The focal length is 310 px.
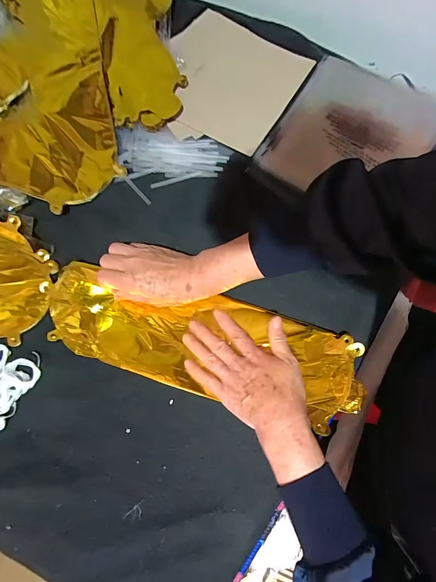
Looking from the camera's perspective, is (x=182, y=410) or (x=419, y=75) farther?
(x=419, y=75)

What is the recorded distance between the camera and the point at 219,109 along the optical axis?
0.607m

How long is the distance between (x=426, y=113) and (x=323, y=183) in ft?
0.942

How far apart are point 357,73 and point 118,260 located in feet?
1.516

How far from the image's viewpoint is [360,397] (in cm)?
33.2

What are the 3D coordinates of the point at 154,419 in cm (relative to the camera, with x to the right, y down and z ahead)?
(-7.6, 16.6, 38.0)

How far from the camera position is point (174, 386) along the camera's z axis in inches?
15.38

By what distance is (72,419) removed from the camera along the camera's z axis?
0.401 meters

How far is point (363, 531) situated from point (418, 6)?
2.522 feet

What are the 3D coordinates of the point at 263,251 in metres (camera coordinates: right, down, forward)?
(0.057, -0.037, 0.377)

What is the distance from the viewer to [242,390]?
0.341 meters

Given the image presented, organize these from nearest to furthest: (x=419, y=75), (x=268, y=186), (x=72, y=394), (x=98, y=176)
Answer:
(x=72, y=394), (x=268, y=186), (x=98, y=176), (x=419, y=75)

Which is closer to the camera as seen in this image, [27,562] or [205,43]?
[27,562]

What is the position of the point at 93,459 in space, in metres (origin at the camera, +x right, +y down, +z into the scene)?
(-0.148, 0.211, 0.373)

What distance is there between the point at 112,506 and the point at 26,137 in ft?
1.686

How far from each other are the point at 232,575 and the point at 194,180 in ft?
1.694

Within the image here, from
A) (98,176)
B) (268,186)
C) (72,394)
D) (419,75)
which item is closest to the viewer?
(72,394)

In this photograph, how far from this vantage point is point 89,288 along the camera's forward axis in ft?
1.443

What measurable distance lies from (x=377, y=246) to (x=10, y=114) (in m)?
0.568

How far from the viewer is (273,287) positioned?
416 millimetres

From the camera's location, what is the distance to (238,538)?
0.978 feet

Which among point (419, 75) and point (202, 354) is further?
point (419, 75)

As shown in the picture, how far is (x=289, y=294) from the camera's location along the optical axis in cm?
41.1
